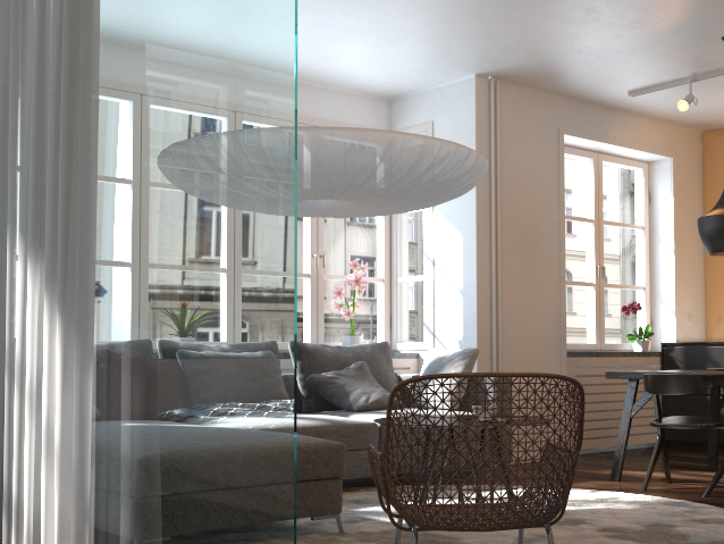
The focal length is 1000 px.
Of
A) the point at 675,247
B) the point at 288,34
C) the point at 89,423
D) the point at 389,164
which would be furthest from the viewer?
the point at 675,247

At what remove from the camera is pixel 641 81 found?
288 inches

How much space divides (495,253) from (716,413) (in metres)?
1.88

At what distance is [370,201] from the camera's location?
441cm

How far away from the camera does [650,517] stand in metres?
4.63

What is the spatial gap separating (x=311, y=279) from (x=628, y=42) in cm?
274

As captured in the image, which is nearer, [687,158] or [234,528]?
[234,528]

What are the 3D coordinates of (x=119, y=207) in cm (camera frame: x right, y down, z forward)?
(-83, -22, 351)

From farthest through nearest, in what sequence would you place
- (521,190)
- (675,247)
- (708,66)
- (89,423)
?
(675,247) → (521,190) → (708,66) → (89,423)

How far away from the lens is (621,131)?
322 inches

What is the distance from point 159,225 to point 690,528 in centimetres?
266

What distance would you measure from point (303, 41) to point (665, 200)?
149 inches

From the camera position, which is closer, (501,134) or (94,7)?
(94,7)

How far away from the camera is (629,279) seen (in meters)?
53.7

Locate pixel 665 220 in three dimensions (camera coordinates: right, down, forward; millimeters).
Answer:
(2641, -445, 8609)

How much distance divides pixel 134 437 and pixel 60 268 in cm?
68

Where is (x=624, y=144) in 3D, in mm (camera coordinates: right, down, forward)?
(2161, -1045, 8178)

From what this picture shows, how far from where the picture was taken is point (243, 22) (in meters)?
2.92

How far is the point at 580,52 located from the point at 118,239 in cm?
412

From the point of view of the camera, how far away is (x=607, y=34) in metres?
6.28

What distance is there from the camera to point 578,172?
176 ft

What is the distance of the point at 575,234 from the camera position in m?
52.7

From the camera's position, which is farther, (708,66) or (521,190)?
(521,190)
